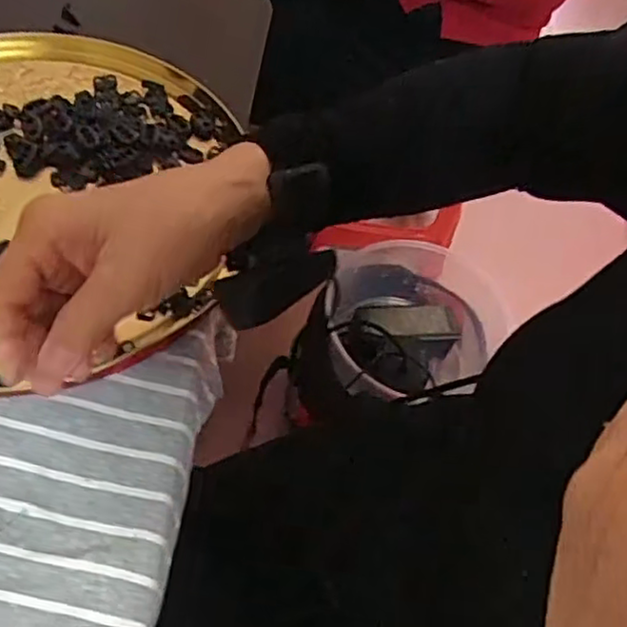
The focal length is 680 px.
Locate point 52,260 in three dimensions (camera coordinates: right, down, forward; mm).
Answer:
(-114, -23, 283)

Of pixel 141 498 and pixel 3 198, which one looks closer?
pixel 141 498

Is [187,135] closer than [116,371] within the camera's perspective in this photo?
No

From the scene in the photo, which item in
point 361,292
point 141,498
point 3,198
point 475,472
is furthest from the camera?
point 361,292

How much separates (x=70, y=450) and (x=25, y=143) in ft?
0.73

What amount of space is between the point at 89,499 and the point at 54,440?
3.7 cm

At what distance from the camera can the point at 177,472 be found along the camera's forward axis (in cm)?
35.3

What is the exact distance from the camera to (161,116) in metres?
0.48

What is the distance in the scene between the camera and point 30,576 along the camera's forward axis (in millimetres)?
310

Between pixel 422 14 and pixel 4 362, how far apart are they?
809 mm

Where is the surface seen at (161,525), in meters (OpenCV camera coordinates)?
(-0.077, 0.106, 0.336)

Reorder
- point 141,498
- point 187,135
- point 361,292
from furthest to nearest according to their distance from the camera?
point 361,292
point 187,135
point 141,498

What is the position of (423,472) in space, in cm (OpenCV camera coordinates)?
(8.2, 12.1, 53.4)

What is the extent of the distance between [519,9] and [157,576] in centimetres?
89.8

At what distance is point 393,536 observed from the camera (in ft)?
1.69

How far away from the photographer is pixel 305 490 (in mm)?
531

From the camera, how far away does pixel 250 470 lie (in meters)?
0.53

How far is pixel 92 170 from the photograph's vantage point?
1.449 ft

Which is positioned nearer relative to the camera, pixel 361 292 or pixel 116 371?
pixel 116 371

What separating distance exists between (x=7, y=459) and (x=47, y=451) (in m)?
0.02

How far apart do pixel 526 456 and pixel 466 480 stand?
47mm

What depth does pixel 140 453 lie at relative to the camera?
0.35 m

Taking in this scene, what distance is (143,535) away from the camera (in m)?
0.33
